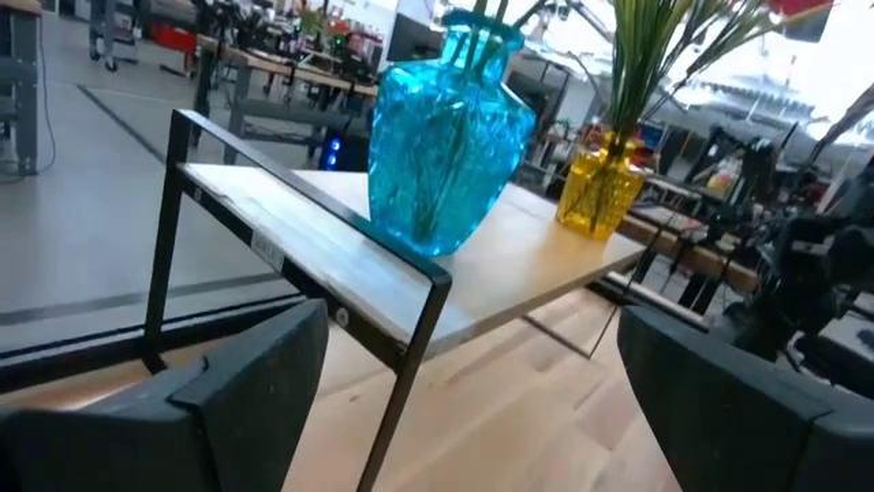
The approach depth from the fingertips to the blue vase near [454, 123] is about 12.9 centimetres.
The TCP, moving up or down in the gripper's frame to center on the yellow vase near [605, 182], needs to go 2.8 centimetres down.
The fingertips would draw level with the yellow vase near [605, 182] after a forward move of 32.2 centimetres.
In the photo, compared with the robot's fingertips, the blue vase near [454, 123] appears higher.
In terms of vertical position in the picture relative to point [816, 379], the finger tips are further up.
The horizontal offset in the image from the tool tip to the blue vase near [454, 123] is 0.4 centimetres left.
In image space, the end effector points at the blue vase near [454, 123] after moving up.
